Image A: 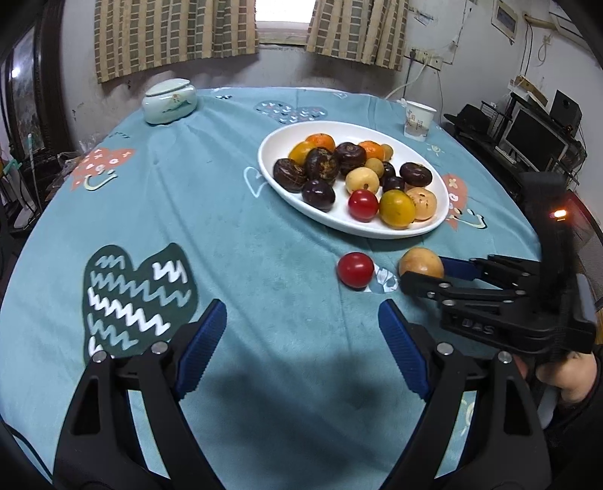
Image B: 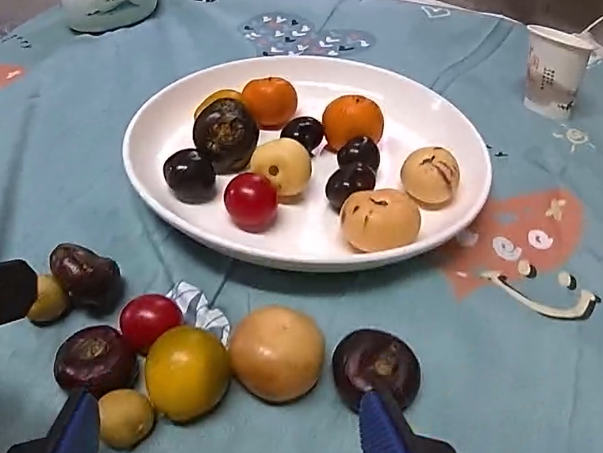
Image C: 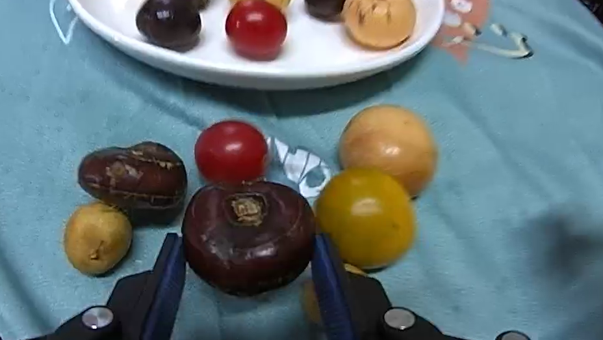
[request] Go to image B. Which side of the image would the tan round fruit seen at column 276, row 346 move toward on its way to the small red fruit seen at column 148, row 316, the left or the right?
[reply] Left.
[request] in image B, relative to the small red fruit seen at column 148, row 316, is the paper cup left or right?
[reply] Right.
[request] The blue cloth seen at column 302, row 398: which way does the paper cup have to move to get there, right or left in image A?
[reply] Left.
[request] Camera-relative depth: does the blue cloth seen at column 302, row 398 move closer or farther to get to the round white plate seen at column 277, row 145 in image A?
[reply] Farther.
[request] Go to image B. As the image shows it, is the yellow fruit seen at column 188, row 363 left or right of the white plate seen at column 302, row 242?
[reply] Left.
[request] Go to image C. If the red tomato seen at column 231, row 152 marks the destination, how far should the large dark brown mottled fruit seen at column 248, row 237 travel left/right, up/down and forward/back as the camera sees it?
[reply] Left: 0.7 cm, up: 2.3 cm and forward: 4.8 cm.
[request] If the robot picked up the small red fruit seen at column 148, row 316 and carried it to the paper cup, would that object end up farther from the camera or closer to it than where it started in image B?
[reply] Farther.
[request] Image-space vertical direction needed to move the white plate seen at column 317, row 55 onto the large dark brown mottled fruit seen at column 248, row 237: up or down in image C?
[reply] Down.
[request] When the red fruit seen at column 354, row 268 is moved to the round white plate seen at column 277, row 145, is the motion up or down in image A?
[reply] Up.
